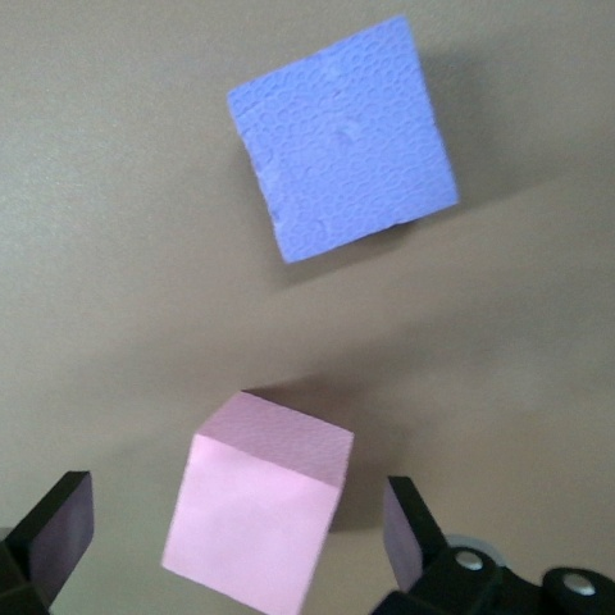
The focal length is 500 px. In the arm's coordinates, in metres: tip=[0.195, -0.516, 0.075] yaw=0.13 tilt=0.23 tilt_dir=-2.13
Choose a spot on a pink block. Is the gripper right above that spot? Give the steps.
Pink block: pixel (262, 511)
Going straight down, the gripper lands at: (252, 462)
Offset right in the picture ~ 0.004 m
Offset up in the picture ~ -0.018 m
Picture right, in the arm's axes = (cos(yaw), sin(yaw)) = (cos(0.13), sin(0.13)) = (0.992, 0.130)
Picture up, in the arm's axes = (-sin(yaw), cos(yaw)) = (-0.130, 0.992)
Move = offset right * picture right + offset up * picture up = 0.004 * (0.992, 0.130) + (-0.018) * (-0.130, 0.992) = (0.006, -0.017) m
Goal = tip + move = (0.195, -0.516) + (0.006, -0.017) = (0.201, -0.533) m
Length of the move = sqrt(0.006**2 + (-0.017)**2) = 0.018 m
Lined up (within 0.02 m)? 0.018 < 0.02, so yes
